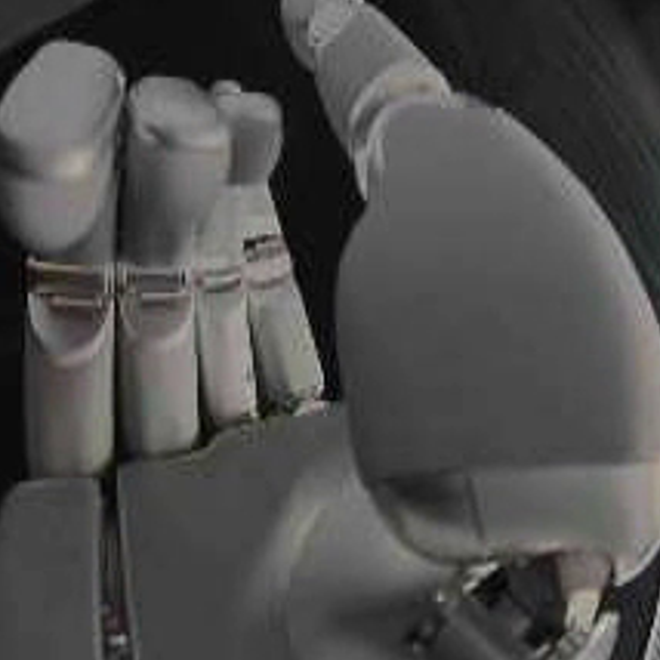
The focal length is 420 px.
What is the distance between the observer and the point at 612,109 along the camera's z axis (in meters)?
1.388

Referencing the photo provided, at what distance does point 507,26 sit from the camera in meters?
1.045

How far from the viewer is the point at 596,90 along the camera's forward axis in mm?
1339

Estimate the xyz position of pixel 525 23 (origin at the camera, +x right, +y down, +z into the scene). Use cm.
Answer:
(66.4, -76.7, 110.9)

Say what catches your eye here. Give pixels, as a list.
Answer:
- palm (217, 359)

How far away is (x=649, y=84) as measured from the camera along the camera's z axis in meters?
1.808

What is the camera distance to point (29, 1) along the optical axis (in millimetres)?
180

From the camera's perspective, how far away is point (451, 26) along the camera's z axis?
2.974 feet

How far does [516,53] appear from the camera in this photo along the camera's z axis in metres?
1.052

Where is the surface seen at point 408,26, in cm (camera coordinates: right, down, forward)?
(18.7, -54.7, 82.7)

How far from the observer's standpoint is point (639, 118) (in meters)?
1.571
